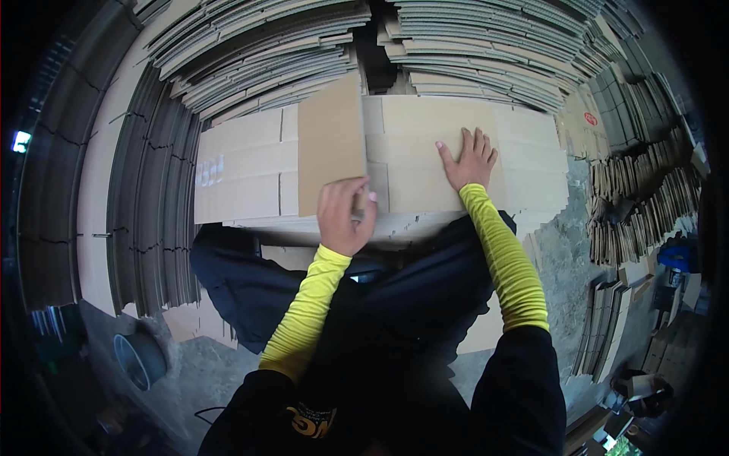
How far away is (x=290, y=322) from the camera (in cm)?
37.1

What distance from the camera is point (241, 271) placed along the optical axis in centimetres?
47.9

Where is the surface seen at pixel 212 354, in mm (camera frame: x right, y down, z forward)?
(-880, 727, 1053)

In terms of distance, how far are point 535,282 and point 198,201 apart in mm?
754

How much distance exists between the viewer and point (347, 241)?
1.199 feet

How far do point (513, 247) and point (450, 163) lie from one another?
0.729 feet

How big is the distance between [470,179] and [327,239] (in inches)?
12.24

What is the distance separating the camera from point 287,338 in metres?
0.357

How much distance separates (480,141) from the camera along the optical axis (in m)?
0.441

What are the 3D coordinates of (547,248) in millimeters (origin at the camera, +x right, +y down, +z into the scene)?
(1138, 98, 1076)

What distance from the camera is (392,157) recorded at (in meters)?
0.474

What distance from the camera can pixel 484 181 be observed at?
0.442 metres

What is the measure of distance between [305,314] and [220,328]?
35.86 inches

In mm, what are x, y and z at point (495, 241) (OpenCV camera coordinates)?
(232, 15, 351)

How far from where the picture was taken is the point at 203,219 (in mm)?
507

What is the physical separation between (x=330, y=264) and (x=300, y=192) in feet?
0.600

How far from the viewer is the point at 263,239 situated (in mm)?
754

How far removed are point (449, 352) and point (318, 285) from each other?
32.3 cm

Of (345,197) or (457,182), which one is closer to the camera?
(345,197)
